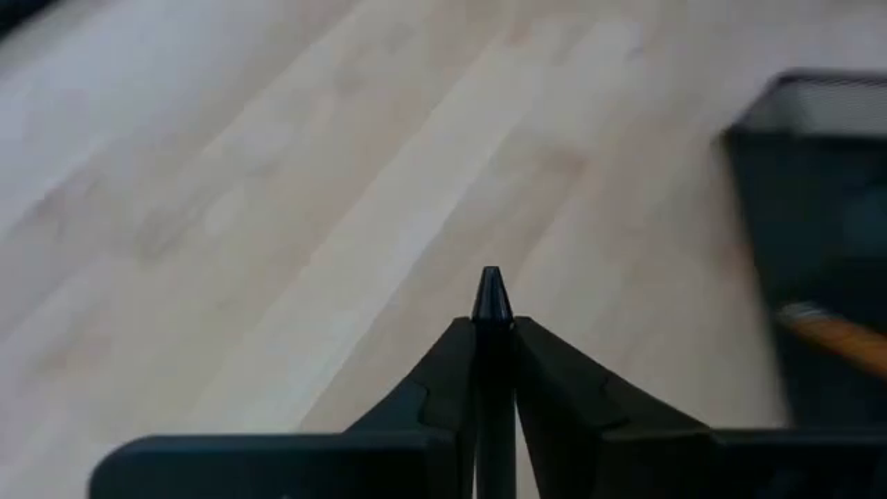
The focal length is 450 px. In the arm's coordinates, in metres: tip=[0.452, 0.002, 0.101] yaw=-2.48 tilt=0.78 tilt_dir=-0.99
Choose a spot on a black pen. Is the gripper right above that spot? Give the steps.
Black pen: pixel (492, 298)
Where the gripper would land: (488, 331)
Error right in the picture ≈ 0.000 m
Error up in the picture ≈ 0.006 m
Picture right, in the arm's axes = (cos(yaw), sin(yaw)) = (cos(-2.48), sin(-2.48)) = (-0.789, -0.614)
Picture up, in the arm's axes = (-sin(yaw), cos(yaw)) = (0.614, -0.789)
Move = error right × picture right + error up × picture up = 0.000 × (-0.789, -0.614) + 0.006 × (0.614, -0.789) = (0.004, -0.005) m
Goal = tip + move = (0.452, 0.002) + (0.004, -0.005) = (0.456, -0.003) m
Distance to move = √(0.004² + (-0.005)²) = 0.006 m
Lined up (within 0.02 m)? 0.006 < 0.02, so yes
